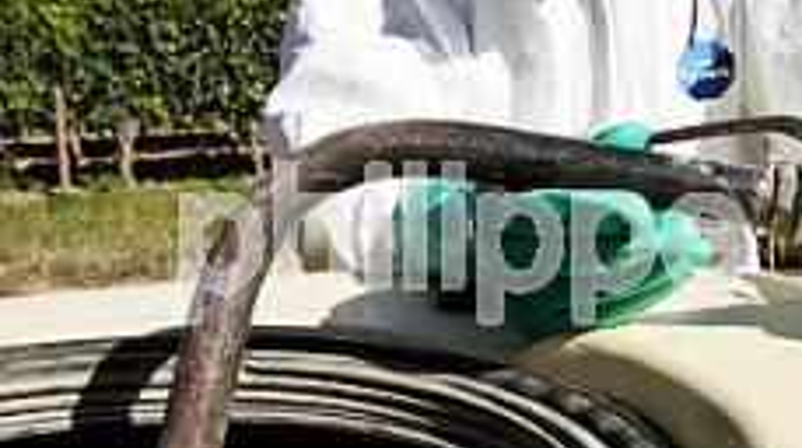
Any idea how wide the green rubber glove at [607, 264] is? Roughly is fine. 5 in
